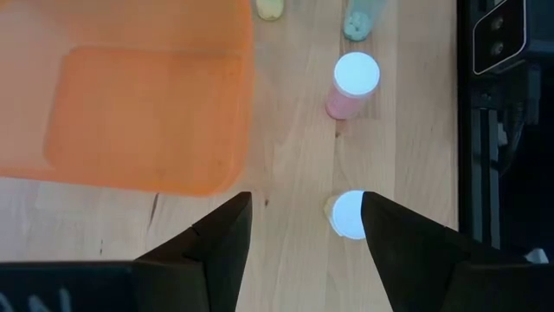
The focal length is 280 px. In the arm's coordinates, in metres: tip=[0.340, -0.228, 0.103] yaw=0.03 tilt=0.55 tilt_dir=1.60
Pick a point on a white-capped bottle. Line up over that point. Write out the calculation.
White-capped bottle: at (348, 213)
Going straight down, the gripper lands at: (293, 212)
Gap right in the picture ≈ 0.027 m
Gap up in the picture ≈ -0.002 m
Picture right, in the arm's axes = (cos(yaw), sin(yaw)) = (cos(0.03), sin(0.03)) = (1.000, 0.030)
Picture up, in the arm's axes = (-sin(yaw), cos(yaw)) = (-0.030, 1.000)
Move = gap right × picture right + gap up × picture up = 0.027 × (1.000, 0.030) + (-0.002) × (-0.030, 1.000) = (0.027, -0.001) m
Target = tip + move = (0.340, -0.228) + (0.027, -0.001) = (0.367, -0.229) m
Length of the move = √(0.027² + (-0.001)²) = 0.027 m
Lined up before moving (within 0.02 m)? 0.027 ≥ 0.02, so no
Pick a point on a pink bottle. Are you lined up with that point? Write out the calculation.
Pink bottle: at (355, 82)
Going straight down, the gripper lands at: (293, 212)
Gap right in the picture ≈ 0.034 m
Gap up in the picture ≈ 0.073 m
Picture right, in the arm's axes = (cos(yaw), sin(yaw)) = (cos(0.03), sin(0.03)) = (1.000, 0.030)
Picture up, in the arm's axes = (-sin(yaw), cos(yaw)) = (-0.030, 1.000)
Move = gap right × picture right + gap up × picture up = 0.034 × (1.000, 0.030) + 0.073 × (-0.030, 1.000) = (0.032, 0.074) m
Target = tip + move = (0.340, -0.228) + (0.032, 0.074) = (0.372, -0.154) m
Length of the move = √(0.032² + 0.074²) = 0.081 m
Lined up (within 0.02 m)? 0.081 ≥ 0.02, so no
